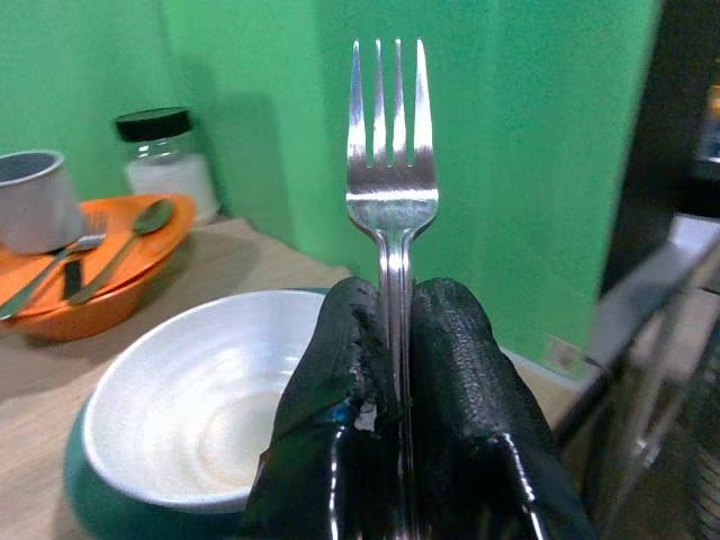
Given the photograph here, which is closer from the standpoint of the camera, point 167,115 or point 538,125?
point 538,125

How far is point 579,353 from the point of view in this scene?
11.30 inches

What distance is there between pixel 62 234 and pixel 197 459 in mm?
299

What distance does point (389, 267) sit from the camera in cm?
10.2

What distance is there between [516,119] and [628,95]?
5.8 centimetres

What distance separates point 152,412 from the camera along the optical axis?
0.256 metres

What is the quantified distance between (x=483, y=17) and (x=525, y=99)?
2.05 inches

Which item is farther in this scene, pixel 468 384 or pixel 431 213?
pixel 431 213

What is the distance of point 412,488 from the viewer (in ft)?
0.232

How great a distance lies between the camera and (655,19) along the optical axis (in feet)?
0.655

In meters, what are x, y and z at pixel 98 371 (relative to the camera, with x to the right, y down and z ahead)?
(-0.204, 0.084, 0.353)

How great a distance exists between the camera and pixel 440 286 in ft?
0.292

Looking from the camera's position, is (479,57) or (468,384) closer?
(468,384)

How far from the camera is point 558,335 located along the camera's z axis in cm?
29.3

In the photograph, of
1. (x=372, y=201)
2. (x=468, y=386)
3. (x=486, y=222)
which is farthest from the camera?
(x=486, y=222)

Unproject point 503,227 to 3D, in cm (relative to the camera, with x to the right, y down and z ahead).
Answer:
(9.2, -2.4, 29.1)

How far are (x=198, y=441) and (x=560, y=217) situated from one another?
24.4cm

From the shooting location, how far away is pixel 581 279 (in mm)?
265

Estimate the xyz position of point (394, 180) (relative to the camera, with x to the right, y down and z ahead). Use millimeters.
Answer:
(9, -22, 120)

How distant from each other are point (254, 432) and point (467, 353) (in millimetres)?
226

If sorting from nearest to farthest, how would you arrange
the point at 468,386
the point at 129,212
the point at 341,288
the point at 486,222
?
1. the point at 468,386
2. the point at 341,288
3. the point at 486,222
4. the point at 129,212

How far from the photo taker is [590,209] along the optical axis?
245 millimetres

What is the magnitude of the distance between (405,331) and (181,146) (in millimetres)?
545
